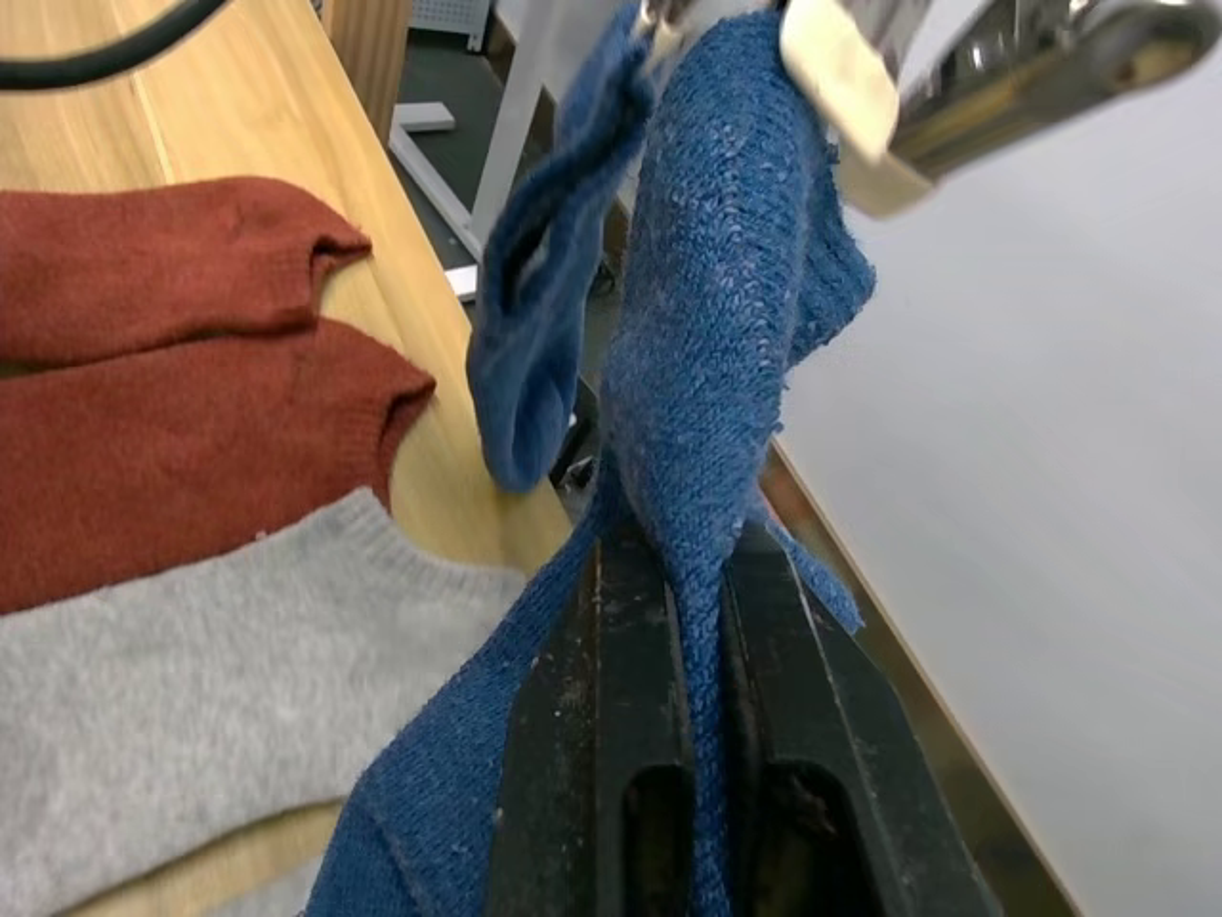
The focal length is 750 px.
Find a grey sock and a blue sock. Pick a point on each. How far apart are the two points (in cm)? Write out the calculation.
Grey sock: pixel (193, 702), depth ≈ 19.6 cm
Blue sock: pixel (545, 243), depth ≈ 17.5 cm
Offset across the image ≈ 15.0 cm
Depth offset = 19.6 - 17.5 = 2.1 cm
Total distance = √(offset across the image² + depth offset²) = √(15.0² + 2.1²) = 15.1 cm
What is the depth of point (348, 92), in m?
0.40
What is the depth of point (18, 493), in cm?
20.9
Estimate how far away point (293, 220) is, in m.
0.32
